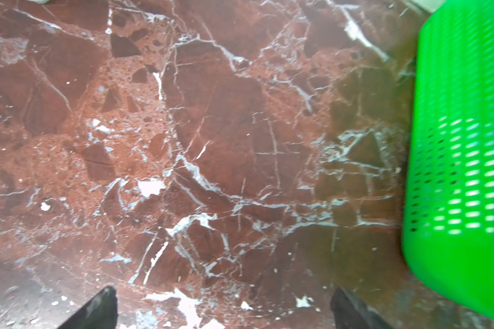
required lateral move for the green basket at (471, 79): Right
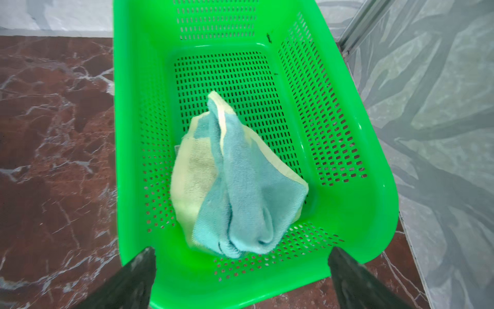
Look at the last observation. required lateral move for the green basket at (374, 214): Right
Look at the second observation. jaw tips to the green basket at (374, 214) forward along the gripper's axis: 7 cm
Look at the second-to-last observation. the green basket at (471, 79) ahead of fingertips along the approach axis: 13 cm
